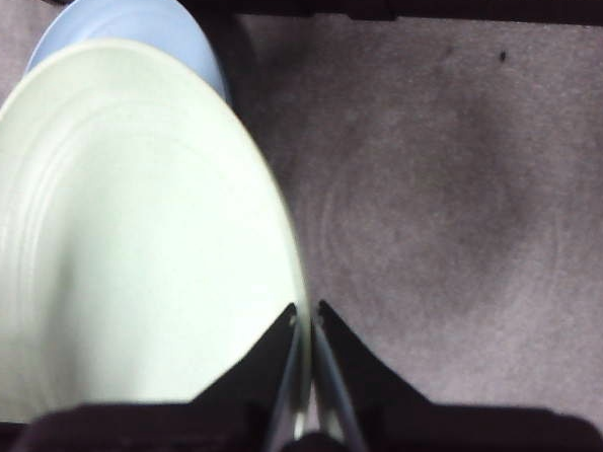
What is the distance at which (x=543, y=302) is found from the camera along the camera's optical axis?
19.8 centimetres

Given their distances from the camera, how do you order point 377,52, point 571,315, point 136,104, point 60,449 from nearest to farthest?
point 60,449 < point 136,104 < point 571,315 < point 377,52

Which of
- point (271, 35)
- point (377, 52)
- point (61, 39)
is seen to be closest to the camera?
point (377, 52)

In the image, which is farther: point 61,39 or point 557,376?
point 61,39

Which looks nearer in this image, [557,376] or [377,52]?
[557,376]

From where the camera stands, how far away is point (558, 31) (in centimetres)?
19.4

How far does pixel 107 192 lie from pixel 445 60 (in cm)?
16.4

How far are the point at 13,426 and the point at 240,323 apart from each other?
0.119m

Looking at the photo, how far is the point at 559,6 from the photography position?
7.21 inches

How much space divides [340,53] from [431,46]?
48 millimetres

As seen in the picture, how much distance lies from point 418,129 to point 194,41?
0.459 ft

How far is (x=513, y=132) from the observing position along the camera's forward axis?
0.203 meters

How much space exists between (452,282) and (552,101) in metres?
0.090

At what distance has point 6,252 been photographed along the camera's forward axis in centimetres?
21.2

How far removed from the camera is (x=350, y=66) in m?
0.240

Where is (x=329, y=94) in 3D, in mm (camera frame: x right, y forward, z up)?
(15, 245, 71)

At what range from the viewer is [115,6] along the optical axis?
295mm

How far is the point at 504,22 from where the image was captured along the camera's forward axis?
20.4 cm

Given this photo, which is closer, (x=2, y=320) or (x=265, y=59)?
(x=2, y=320)

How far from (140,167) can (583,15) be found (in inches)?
7.43

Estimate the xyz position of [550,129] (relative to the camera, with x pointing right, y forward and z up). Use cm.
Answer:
(10.7, 19.6, 4.2)

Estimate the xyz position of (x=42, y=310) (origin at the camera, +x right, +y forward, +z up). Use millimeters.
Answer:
(-119, 213, -39)

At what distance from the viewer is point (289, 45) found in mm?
257
